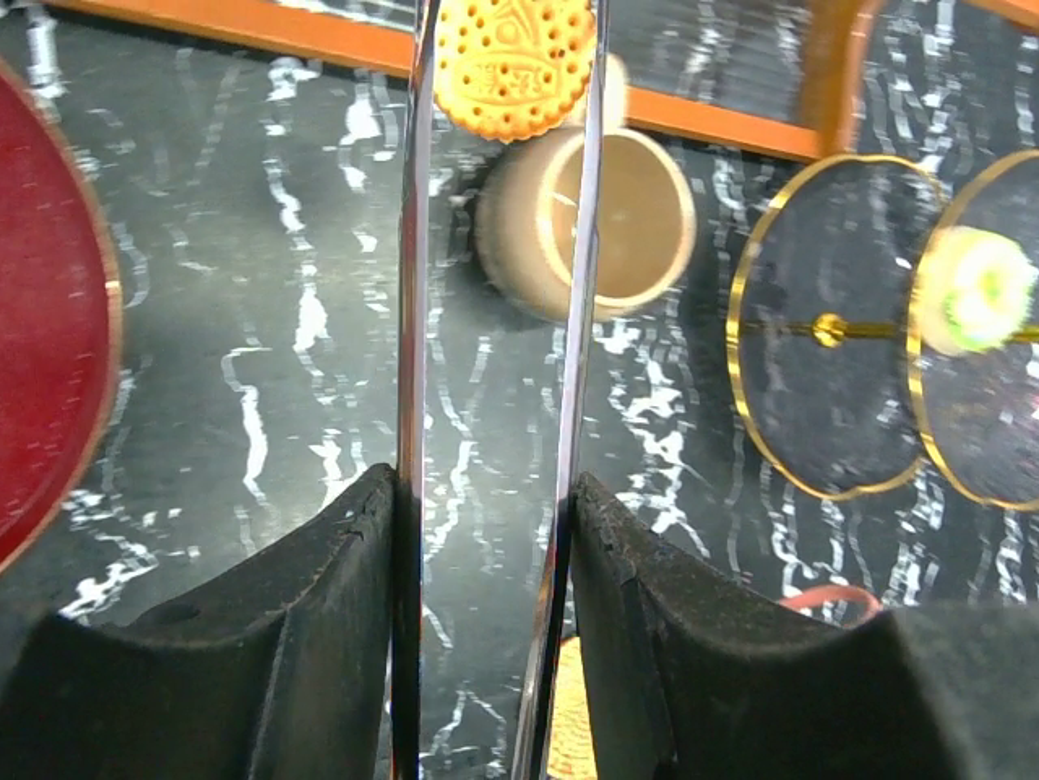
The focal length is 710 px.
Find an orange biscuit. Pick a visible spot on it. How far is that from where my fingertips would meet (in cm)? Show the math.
Where the fingertips would meet: at (482, 480), depth ≈ 14.9 cm
Orange biscuit: at (515, 62), depth ≈ 14.3 cm
Forward = object depth - fingertip depth = 14.3 - 14.9 = -0.6 cm
Right of the fingertips ≈ 0.7 cm
Down from the fingertips ≈ -8.6 cm
Straight-line distance = √(forward² + right² + down²) = √((-0.6)² + 0.7² + (-8.6)²) = 8.6 cm
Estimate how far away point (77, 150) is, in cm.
32.1
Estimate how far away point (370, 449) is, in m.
0.391
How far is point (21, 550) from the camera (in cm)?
30.7
